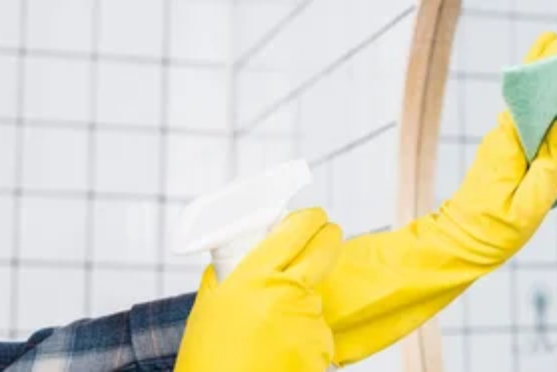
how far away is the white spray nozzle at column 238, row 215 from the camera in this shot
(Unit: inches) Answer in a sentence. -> From where the picture was taken, the white spray nozzle at column 238, row 215 is about 55.7 inches away.
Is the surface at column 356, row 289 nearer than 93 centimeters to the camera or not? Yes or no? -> no
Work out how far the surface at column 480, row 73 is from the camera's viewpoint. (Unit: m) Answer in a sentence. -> Along the camera's viewing axis, the surface at column 480, row 73 is 1.737 meters out.
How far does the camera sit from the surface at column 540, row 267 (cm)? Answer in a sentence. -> The distance between the lens and the surface at column 540, row 267 is 162.7 centimeters.
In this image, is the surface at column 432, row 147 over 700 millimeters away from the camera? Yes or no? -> yes
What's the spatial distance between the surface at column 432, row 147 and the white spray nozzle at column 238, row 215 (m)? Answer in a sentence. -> The white spray nozzle at column 238, row 215 lies at a distance from the surface at column 432, row 147 of about 0.367 meters.
